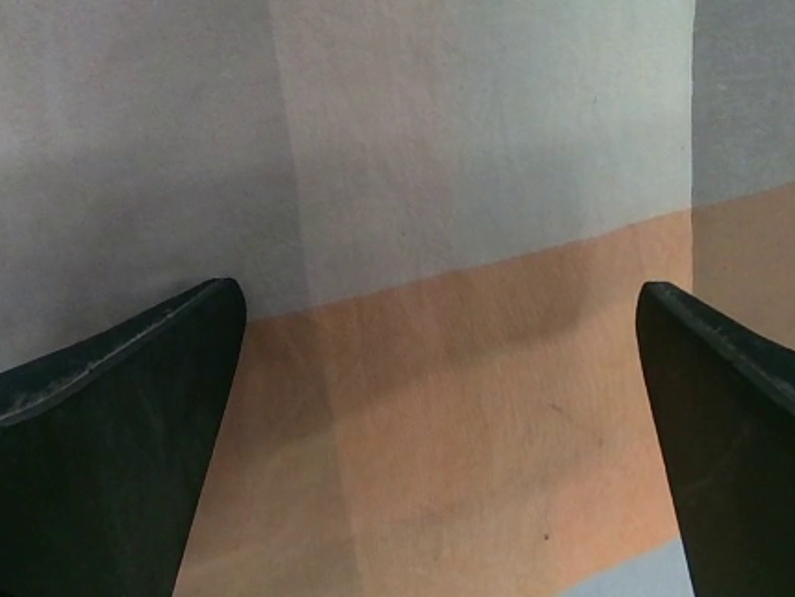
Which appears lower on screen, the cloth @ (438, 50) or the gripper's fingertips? the gripper's fingertips
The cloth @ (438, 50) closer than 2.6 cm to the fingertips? no
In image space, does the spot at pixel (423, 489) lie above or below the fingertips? below
